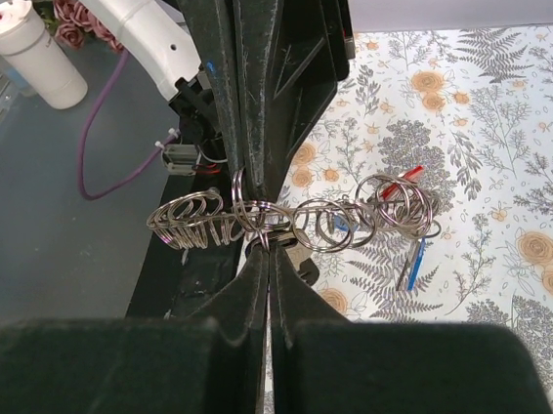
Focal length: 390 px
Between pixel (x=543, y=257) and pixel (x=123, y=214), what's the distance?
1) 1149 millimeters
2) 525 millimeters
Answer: 2) 525 millimeters
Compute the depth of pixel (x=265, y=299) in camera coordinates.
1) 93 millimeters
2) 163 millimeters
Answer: 1) 93 millimeters
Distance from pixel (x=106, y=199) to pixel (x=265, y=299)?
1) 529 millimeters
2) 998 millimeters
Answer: 1) 529 millimeters
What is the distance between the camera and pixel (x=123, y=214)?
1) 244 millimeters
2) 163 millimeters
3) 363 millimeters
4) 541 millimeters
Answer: 4) 541 millimeters
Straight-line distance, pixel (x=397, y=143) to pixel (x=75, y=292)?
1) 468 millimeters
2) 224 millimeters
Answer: 1) 468 millimeters
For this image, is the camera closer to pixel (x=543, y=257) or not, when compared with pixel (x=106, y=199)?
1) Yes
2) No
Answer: 1) Yes
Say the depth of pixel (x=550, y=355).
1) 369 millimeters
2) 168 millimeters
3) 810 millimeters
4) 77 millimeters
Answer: 1) 369 millimeters
